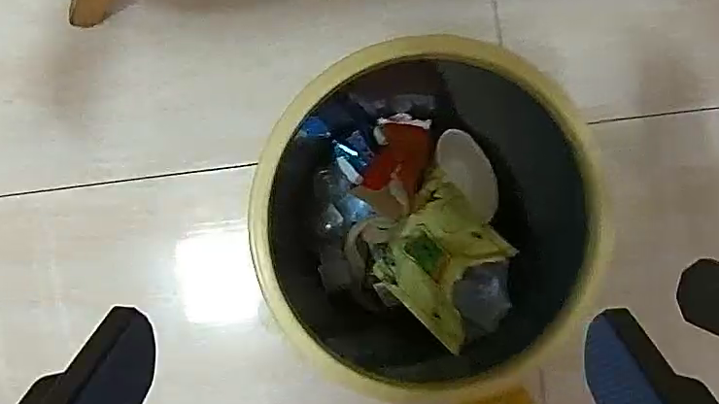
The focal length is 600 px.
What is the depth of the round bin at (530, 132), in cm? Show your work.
Real size ≈ 23.8 cm
Edges: (393, 39), (459, 400)
Size in pixels = √((459 − 393)² + (400 − 39)²) = 367 px
Distance from the camera = focal length × real size / size in pixels = 600 × 23.8 / 367 = 38.9 cm
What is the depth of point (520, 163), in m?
0.46
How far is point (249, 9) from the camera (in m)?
0.61
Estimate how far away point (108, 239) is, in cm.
58.3
